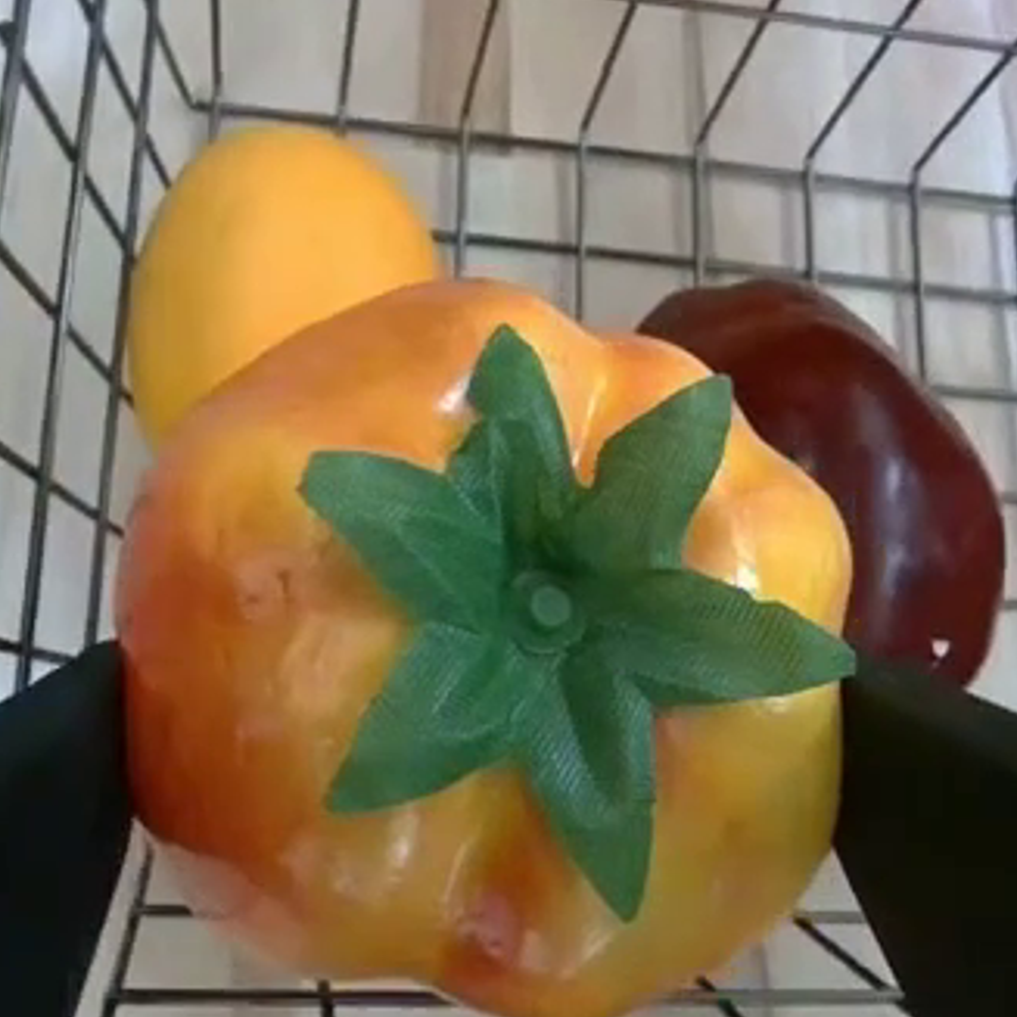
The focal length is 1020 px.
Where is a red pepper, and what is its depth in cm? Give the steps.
Pixel: (838, 408)
Edges: (737, 285), (984, 655)
Span in pixels = √((984 - 737)² + (655 - 285)²) = 445 px
Actual span ≈ 7.4 cm
Depth = focal length · actual span / span in pixels = 1020 · 7.4 / 445 = 17.0 cm
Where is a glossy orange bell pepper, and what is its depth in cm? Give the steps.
Pixel: (486, 573)
Edges: (123, 567), (836, 725)
Span in pixels = √((836 - 123)² + (725 - 567)²) = 730 px
Actual span ≈ 6.7 cm
Depth = focal length · actual span / span in pixels = 1020 · 6.7 / 730 = 9.4 cm
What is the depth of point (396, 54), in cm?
23.6
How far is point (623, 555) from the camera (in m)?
0.085
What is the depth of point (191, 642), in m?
0.088
